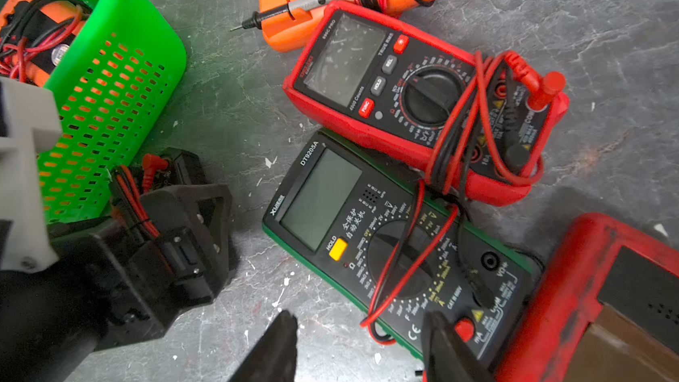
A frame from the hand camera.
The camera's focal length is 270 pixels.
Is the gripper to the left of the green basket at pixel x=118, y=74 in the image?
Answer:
no
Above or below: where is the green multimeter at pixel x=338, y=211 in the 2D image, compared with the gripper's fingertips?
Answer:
above
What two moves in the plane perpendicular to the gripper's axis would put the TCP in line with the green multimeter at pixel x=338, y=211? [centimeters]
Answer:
left: 1.8cm, down: 2.0cm
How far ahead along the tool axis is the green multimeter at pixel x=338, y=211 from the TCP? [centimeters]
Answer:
approx. 9.1cm
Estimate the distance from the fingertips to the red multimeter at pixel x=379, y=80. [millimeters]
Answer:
approx. 131mm
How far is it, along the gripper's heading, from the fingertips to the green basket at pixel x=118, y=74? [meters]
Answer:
approx. 0.145m
